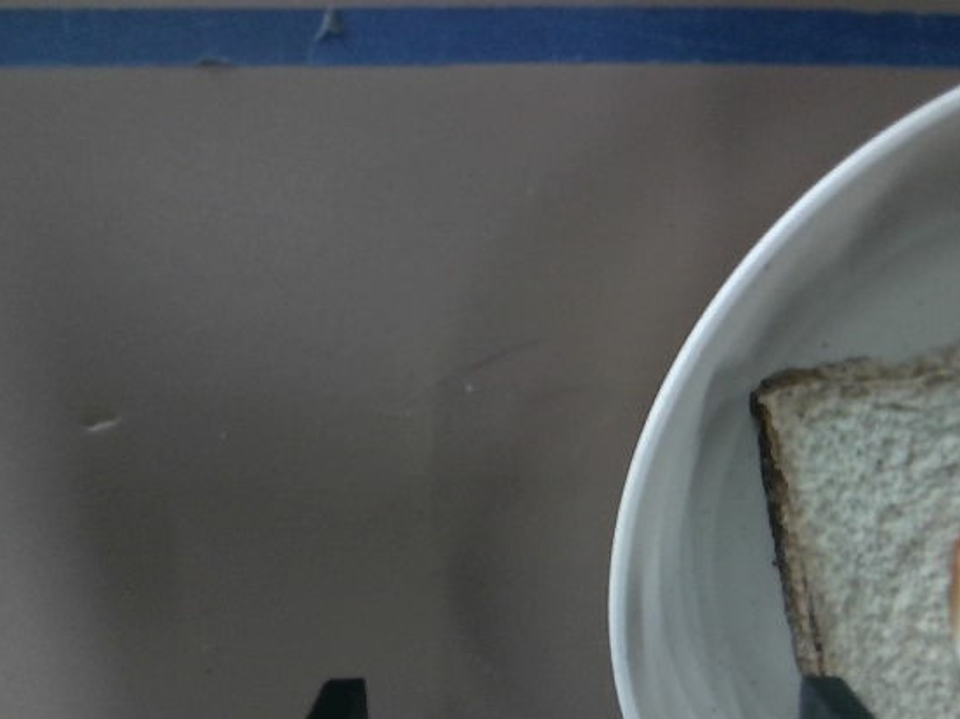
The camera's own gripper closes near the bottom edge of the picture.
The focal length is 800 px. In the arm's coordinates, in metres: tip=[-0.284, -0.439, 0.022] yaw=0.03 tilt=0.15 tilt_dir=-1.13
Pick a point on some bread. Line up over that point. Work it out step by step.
Bread: at (882, 452)
Going straight down, the gripper lands at: (563, 646)
Offset right in the image ≈ 0.060 m
Offset up in the image ≈ 0.049 m
Image right, in the arm's axes = (cos(yaw), sin(yaw)) = (cos(0.03), sin(0.03)) = (1.000, 0.030)
Image up, in the arm's axes = (-sin(yaw), cos(yaw)) = (-0.030, 1.000)
Move = offset right · image right + offset up · image up = 0.060 · (1.000, 0.030) + 0.049 · (-0.030, 1.000) = (0.059, 0.051) m
Target = tip + move = (-0.284, -0.439) + (0.059, 0.051) = (-0.225, -0.388) m
Length of the move = √(0.059² + 0.051²) = 0.078 m
Lined up to begin with (within 0.02 m)? 0.078 ≥ 0.02, so no
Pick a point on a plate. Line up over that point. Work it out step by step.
Plate: at (929, 242)
Going straight down, the gripper lands at: (563, 646)
Offset right in the image ≈ 0.075 m
Offset up in the image ≈ 0.088 m
Image right, in the arm's axes = (cos(yaw), sin(yaw)) = (cos(0.03), sin(0.03)) = (1.000, 0.030)
Image up, in the arm's axes = (-sin(yaw), cos(yaw)) = (-0.030, 1.000)
Move = offset right · image right + offset up · image up = 0.075 · (1.000, 0.030) + 0.088 · (-0.030, 1.000) = (0.072, 0.090) m
Target = tip + move = (-0.284, -0.439) + (0.072, 0.090) = (-0.212, -0.349) m
Length of the move = √(0.072² + 0.090²) = 0.115 m
Lined up to begin with (within 0.02 m)? 0.115 ≥ 0.02, so no
